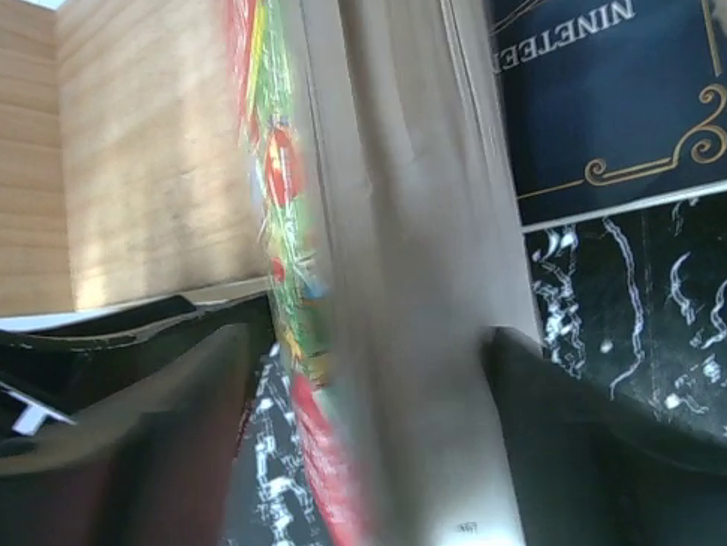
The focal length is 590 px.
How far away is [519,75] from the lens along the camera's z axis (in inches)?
15.71

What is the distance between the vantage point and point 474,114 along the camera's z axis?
0.147m

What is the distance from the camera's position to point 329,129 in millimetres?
138

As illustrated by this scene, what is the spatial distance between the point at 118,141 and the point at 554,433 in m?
0.305

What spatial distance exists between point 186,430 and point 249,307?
4.95 inches

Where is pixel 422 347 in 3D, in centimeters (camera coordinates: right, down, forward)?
(1.4, 1.8, 14.0)

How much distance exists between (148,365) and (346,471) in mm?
92

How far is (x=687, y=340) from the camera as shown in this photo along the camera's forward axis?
341mm

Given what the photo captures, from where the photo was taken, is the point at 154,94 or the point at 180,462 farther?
the point at 154,94

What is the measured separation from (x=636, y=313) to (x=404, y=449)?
0.274 m

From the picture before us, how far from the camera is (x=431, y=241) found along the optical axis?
143 millimetres

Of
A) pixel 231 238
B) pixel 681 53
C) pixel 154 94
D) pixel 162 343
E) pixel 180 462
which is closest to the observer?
pixel 180 462

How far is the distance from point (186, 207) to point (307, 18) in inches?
6.80

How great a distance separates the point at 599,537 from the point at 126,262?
301 mm

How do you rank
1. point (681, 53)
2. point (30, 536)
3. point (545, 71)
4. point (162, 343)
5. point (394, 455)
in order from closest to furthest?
point (30, 536)
point (394, 455)
point (162, 343)
point (681, 53)
point (545, 71)

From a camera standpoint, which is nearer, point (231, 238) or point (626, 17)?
point (231, 238)

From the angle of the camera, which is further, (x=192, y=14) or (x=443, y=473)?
(x=192, y=14)

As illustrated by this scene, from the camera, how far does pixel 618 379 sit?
36.7 cm

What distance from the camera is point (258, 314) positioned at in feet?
0.750

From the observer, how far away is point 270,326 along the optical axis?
9.10 inches

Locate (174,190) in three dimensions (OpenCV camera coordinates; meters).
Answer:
(-0.096, -0.042, 0.297)

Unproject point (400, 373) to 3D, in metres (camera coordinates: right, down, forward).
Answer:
(0.009, 0.024, 0.138)

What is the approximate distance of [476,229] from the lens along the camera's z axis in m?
0.146
